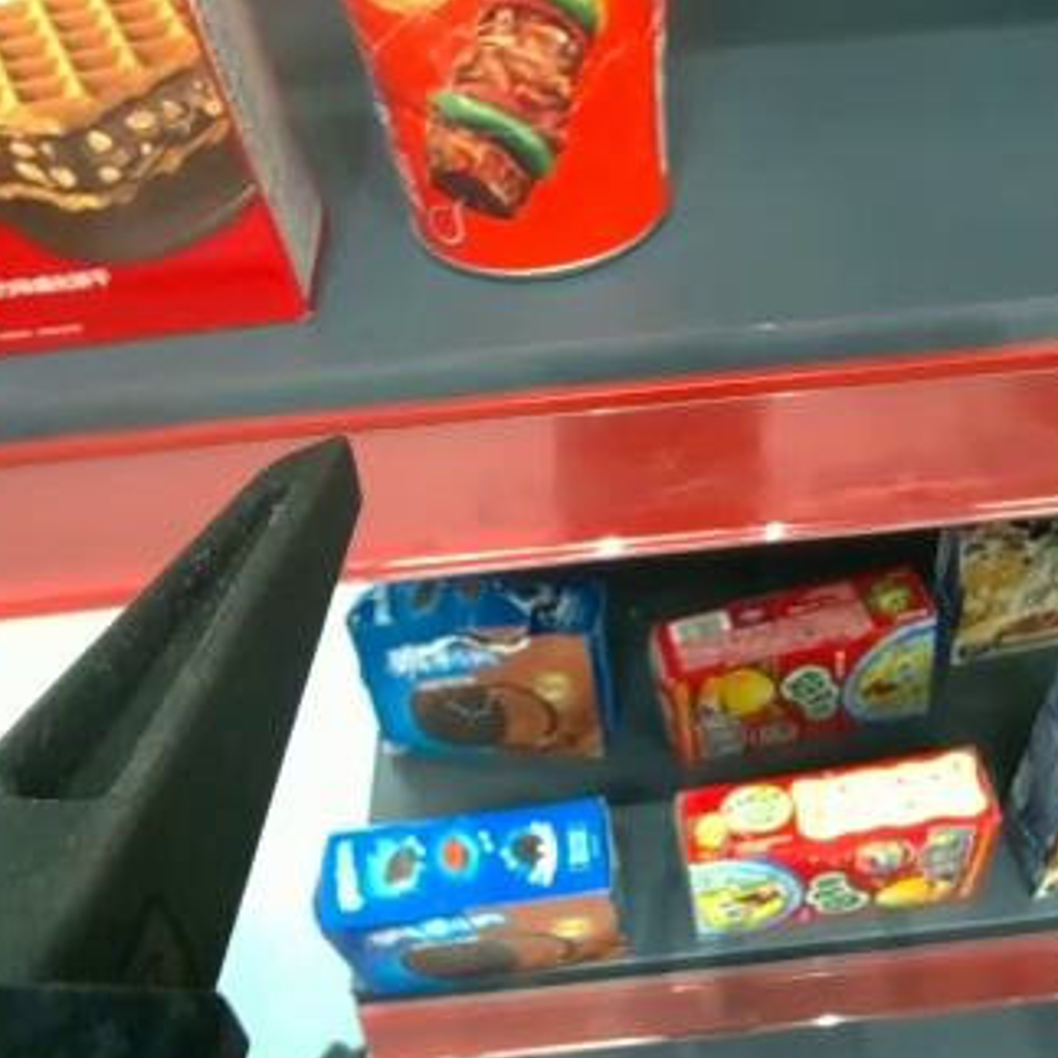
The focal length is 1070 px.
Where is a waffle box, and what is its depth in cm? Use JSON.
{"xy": [466, 899], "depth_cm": 50.2}
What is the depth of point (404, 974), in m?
0.541
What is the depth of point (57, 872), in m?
0.072
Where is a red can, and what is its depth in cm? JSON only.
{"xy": [509, 31], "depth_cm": 21.8}
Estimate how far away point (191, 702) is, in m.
0.087
